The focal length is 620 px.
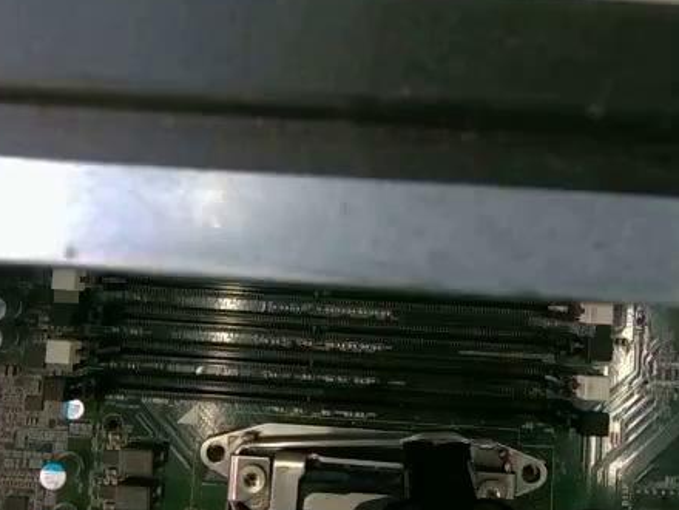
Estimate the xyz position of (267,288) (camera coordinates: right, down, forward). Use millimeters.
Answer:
(-21, 10, 187)

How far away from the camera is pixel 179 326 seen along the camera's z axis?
0.19 metres

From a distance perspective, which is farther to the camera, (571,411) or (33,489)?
(33,489)

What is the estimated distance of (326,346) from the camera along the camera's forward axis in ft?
0.61

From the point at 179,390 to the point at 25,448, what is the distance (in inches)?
1.96

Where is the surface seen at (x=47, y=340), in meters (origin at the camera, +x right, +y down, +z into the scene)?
(-0.079, 0.023, 0.175)

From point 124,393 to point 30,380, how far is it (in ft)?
0.10

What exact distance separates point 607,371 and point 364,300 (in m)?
0.08

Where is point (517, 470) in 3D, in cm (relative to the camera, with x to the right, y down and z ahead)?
(5.3, 6.4, 17.8)

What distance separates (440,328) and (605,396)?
0.163 feet

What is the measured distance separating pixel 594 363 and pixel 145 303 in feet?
0.43

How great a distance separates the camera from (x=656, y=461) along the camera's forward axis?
0.18 metres

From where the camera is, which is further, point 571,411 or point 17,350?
point 17,350

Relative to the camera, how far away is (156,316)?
18.9 centimetres

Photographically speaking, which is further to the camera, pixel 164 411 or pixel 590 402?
pixel 164 411

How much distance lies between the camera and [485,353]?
0.18 m

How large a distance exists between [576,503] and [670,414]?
3.9 centimetres

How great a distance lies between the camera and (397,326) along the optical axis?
183mm

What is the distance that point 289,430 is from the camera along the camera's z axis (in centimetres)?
18.5

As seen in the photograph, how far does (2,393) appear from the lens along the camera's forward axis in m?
0.19

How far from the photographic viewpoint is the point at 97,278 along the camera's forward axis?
183 mm
